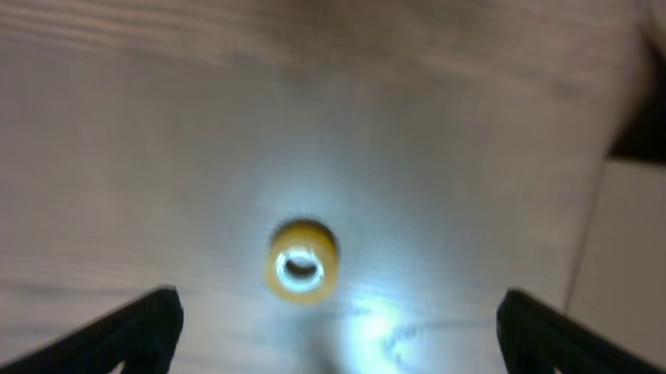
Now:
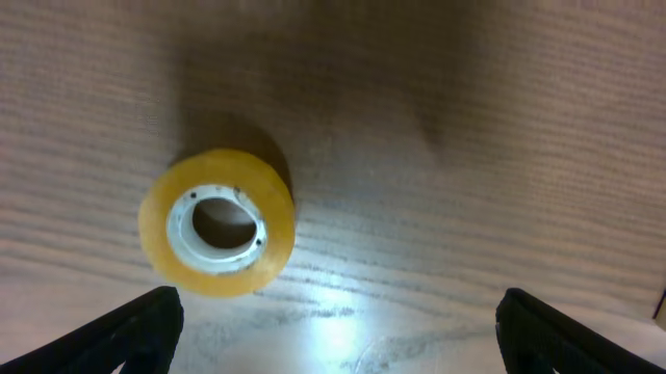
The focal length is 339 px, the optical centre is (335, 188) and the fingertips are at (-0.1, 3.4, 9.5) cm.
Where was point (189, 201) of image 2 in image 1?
[284, 256]
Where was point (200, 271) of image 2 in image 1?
[291, 291]
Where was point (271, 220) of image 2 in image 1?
[325, 266]
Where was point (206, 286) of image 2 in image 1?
[294, 298]
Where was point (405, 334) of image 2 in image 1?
[404, 323]
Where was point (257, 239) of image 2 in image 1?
[319, 275]
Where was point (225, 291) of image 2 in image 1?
[302, 301]
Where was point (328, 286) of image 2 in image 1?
[357, 298]
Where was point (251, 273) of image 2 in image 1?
[316, 292]
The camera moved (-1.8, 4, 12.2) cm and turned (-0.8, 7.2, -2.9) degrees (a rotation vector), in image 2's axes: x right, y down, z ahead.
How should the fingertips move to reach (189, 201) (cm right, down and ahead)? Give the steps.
In image 1: (284, 256)
Lens distortion: small
Without the rotation = (284, 256) rotated by (0.8, -7.2, 2.9) degrees = (236, 249)
Parallax in y = 249 - 201 = 48 px
Pixels from centre = 249 - 188 = 61 px
Depth = (focal length * move down - pixels from centre * move ahead) / parallax = (339 * 4 - 61 * 12.2) / 48 = (1356 - 744.2) / 48 = 611.8 / 48 = 12.7 cm
Right of the camera = (x - centre x) * depth / focal length = (189 - 335) * 12.7 / 339 = -5.5 cm
Down from the camera = (y - centre y) * depth / focal length = (201 - 188) * 12.7 / 339 = 0.5 cm
Offset = (right, down, depth) - fingertips = (-5.5, 0.5, 12.7) - (-0.1, 3.4, 9.5) = (-5.4, -2.9, 3.2) cm
Would closing now pinch that exact spot? no
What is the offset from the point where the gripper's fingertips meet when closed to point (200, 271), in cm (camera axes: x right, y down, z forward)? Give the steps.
In image 1: (291, 291)
Lens distortion: small
Without the rotation = (291, 291) rotated by (0.8, -7.2, 2.9) degrees = (242, 285)
Parallax in x = 242 - 200 = 42 px
Pixels from centre = 242 - 335 = -93 px
Depth = (focal length * move right - pixels from centre * move ahead) / parallax = (339 * (-1.8) - (-93) * 12.2) / 42 = (-610.2 - (-1134.6)) / 42 = 524.4 / 42 = 12.5 cm
Right of the camera = (x - centre x) * depth / focal length = (200 - 335) * 12.5 / 339 = -5.0 cm
Down from the camera = (y - centre y) * depth / focal length = (271 - 188) * 12.5 / 339 = 3.1 cm
Offset = (right, down, depth) - fingertips = (-5.0, 3.1, 12.5) - (-0.1, 3.4, 9.5) = (-4.9, -0.3, 3.0) cm
Would closing now pinch that exact spot? no
